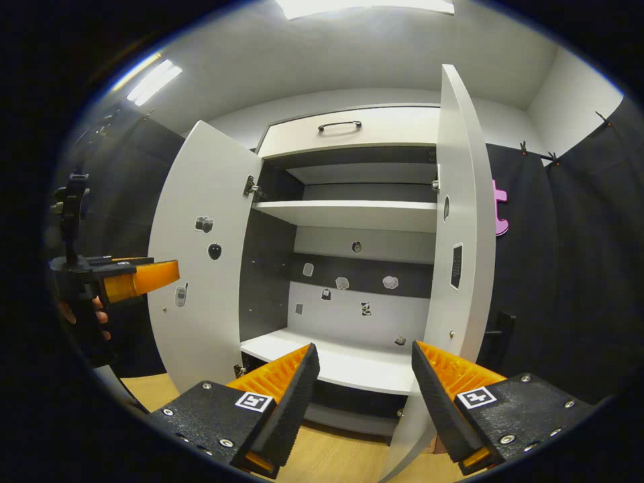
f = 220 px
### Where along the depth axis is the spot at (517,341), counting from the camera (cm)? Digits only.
51

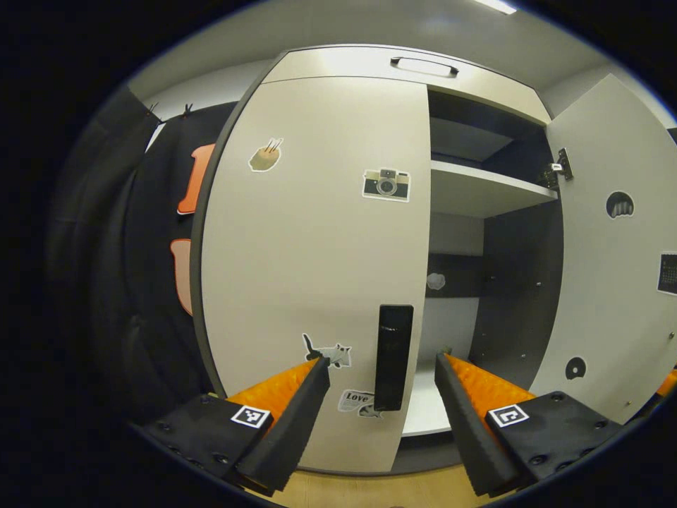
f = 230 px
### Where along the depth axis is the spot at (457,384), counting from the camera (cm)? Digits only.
9

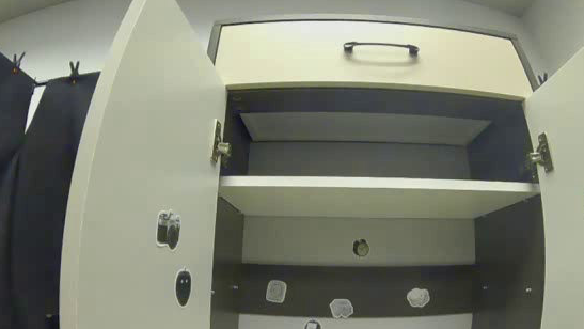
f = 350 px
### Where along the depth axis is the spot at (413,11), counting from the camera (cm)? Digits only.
144

